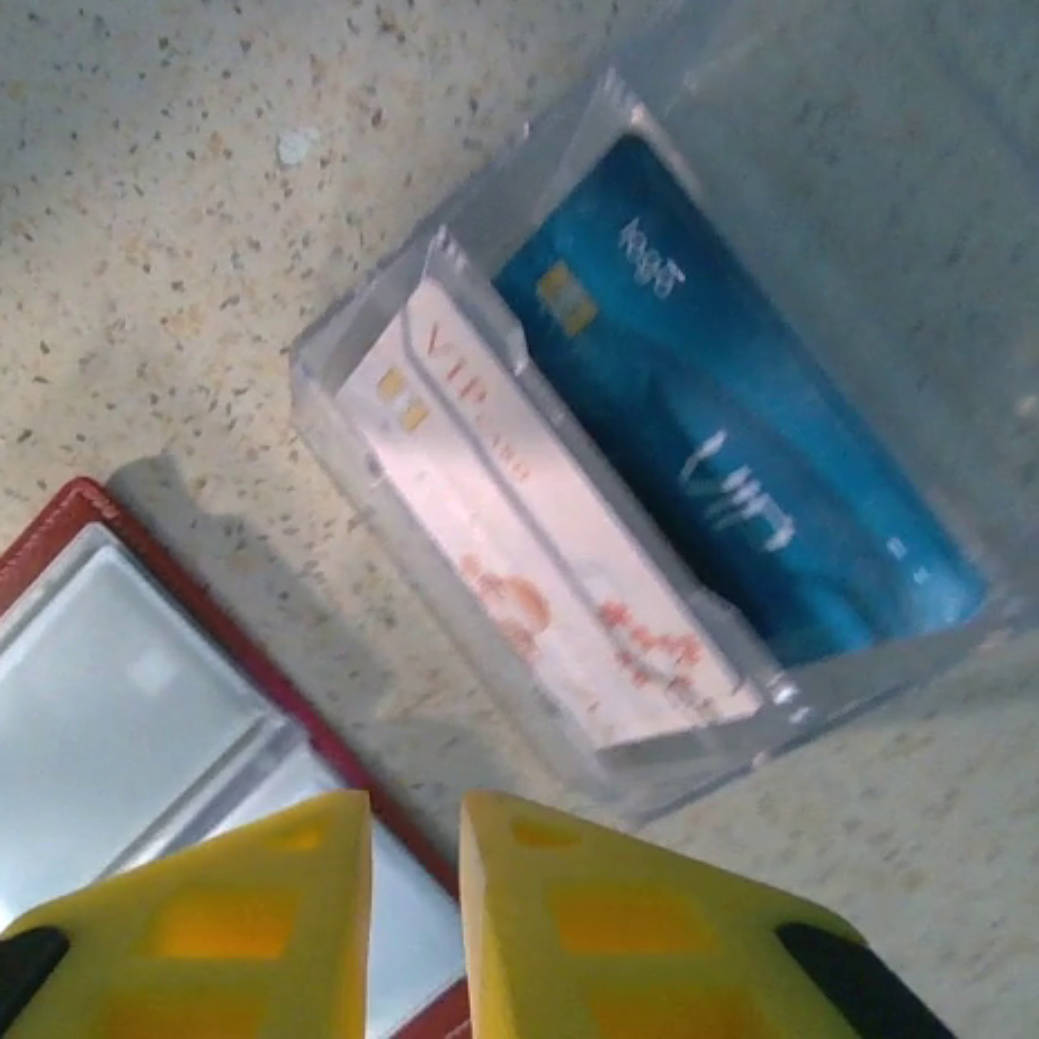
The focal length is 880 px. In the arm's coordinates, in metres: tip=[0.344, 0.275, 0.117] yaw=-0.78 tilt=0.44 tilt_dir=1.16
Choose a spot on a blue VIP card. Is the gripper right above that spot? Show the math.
Blue VIP card: at (675, 361)
Where the gripper would land: (492, 641)
Gap right in the picture ≈ 0.033 m
Gap up in the picture ≈ 0.055 m
Picture right, in the arm's axes = (cos(yaw), sin(yaw)) = (cos(-0.78), sin(-0.78)) = (0.711, -0.703)
Picture up, in the arm's axes = (-sin(yaw), cos(yaw)) = (0.703, 0.711)
Move = gap right * picture right + gap up * picture up = 0.033 * (0.711, -0.703) + 0.055 * (0.703, 0.711) = (0.062, 0.016) m
Target = tip + move = (0.344, 0.275) + (0.062, 0.016) = (0.406, 0.291) m
Length of the move = sqrt(0.062^2 + 0.016^2) = 0.064 m
Lined up (within 0.02 m)? 0.064 >= 0.02, so no
